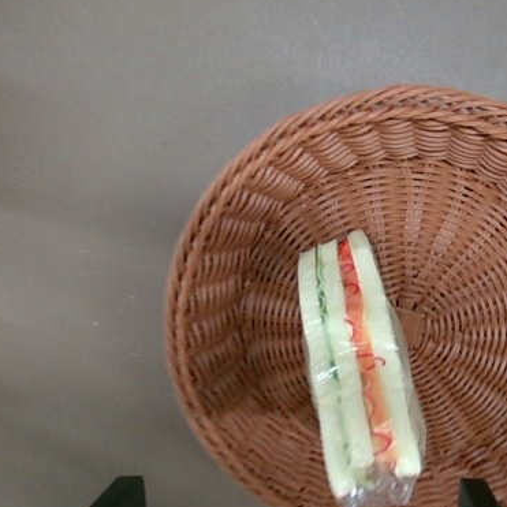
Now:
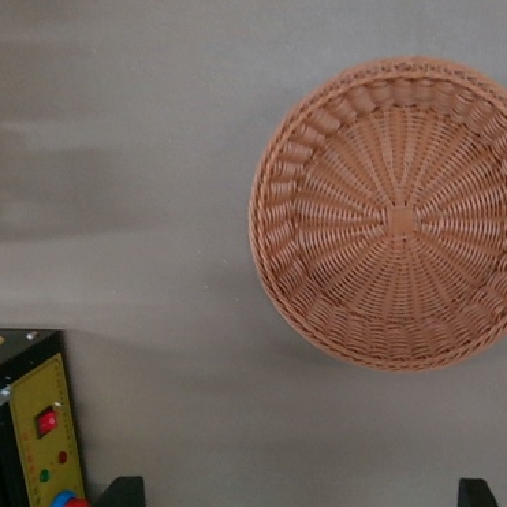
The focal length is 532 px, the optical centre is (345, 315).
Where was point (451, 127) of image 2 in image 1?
out of view
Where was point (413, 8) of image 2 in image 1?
out of view
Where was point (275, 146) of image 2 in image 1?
[244, 167]
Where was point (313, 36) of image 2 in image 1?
[358, 18]
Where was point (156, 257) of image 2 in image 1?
[32, 260]
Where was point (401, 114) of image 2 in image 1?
[449, 177]
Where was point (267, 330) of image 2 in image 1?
[165, 408]
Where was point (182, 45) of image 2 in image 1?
out of view
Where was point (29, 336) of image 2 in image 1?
out of view
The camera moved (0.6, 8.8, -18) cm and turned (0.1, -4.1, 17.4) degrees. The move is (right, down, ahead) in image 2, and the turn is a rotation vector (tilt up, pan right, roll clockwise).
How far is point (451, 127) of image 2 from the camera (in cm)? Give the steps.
Same point in image 1: out of view, so can't triangulate
Depth by eye ~ 50.8 cm
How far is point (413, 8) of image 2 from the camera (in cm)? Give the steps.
Same point in image 1: out of view, so can't triangulate
Depth by eye ~ 49.0 cm
